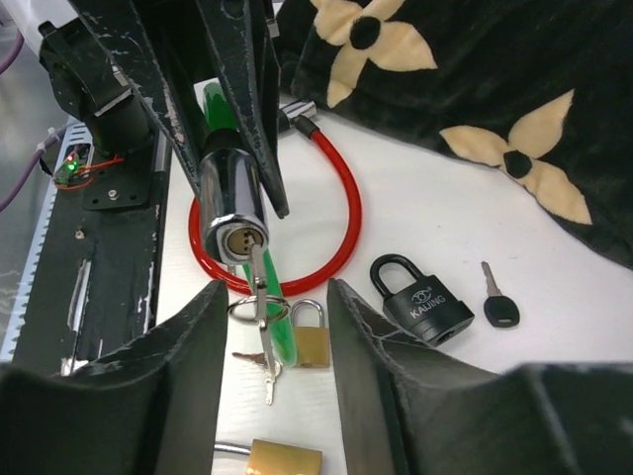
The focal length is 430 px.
Question: How far apart, point to point, are pixel x=507, y=240 and pixel x=112, y=39? Measure in centimetres. Roughly is fine. Format: JSON
Answer: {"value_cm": 38}

Question: Please report the distance between the lens and pixel x=507, y=240. Measure in centimetres. Roughly is fine. Format: JSON
Answer: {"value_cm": 41}

Question: More than 20cm between the camera and pixel x=112, y=39? Format: JSON
Answer: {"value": false}

Question: What's the distance from my viewpoint to pixel x=564, y=266? Measure in centimetres. Roughly is fine. Format: JSON
Answer: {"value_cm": 40}

Question: From the camera's point of view, is pixel x=3, y=21 more than 100cm away? Format: JSON
Answer: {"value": false}

Question: i need the depth for pixel x=171, y=328
Measure in centimetres. Roughly is fine. Format: JSON
Answer: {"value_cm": 10}

